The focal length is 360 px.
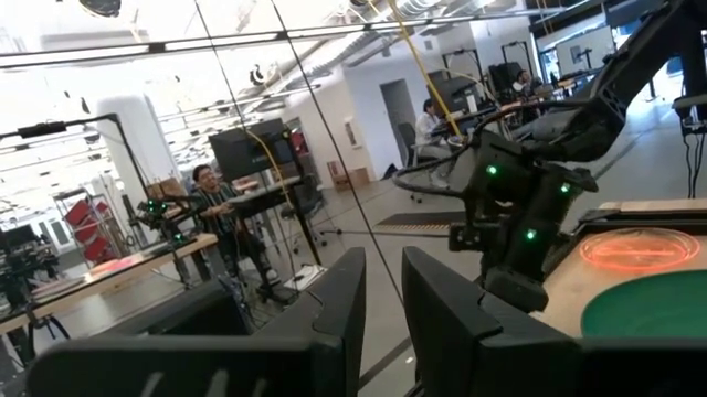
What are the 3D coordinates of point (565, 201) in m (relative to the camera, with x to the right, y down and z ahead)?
(0.216, -0.001, 0.369)

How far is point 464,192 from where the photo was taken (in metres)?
0.373

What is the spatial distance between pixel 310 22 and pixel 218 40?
45.91 inches

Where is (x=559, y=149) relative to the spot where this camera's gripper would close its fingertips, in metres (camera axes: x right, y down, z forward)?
(0.191, -0.072, 0.243)

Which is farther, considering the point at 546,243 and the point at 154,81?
the point at 154,81

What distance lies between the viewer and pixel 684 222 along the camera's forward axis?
619 millimetres

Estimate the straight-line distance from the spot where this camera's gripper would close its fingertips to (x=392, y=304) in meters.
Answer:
2.584

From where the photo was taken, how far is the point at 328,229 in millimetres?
4740

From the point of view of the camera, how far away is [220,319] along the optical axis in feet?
7.475

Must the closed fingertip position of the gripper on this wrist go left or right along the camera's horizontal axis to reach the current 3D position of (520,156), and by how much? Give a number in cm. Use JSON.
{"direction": "right", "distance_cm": 16.1}

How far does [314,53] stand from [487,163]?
18.570 ft

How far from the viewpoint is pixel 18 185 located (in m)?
3.123

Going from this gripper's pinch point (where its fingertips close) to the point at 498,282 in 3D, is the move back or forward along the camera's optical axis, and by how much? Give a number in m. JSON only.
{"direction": "forward", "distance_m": 0.259}

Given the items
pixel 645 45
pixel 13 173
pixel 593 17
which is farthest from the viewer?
pixel 593 17

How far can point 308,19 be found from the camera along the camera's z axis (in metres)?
4.283

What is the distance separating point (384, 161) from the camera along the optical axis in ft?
20.041

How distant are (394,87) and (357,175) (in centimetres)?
160.4

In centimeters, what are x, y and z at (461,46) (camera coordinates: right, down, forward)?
(153.1, -227.6, 519.8)

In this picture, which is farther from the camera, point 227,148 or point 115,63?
point 115,63

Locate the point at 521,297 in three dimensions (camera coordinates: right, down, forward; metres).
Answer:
(0.169, 0.097, 0.364)

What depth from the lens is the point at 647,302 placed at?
46.0cm

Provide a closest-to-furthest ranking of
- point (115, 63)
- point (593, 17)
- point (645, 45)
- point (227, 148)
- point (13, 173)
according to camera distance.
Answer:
point (645, 45)
point (227, 148)
point (13, 173)
point (115, 63)
point (593, 17)

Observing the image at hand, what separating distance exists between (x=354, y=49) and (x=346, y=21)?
4.023 feet

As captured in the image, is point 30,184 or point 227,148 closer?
point 227,148

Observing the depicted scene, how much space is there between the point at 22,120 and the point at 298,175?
272.3 centimetres

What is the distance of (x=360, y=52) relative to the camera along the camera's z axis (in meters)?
5.821

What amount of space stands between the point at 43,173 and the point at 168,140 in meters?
1.144
